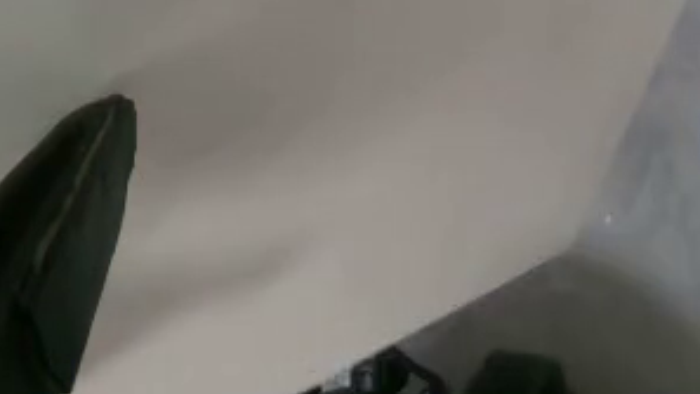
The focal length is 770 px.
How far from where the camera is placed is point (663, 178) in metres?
0.634

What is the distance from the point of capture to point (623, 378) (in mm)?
669

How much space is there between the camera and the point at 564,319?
69.1 cm

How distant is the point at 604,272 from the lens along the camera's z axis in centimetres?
66.8

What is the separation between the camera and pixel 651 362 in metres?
0.655

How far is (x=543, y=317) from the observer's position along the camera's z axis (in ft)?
2.297
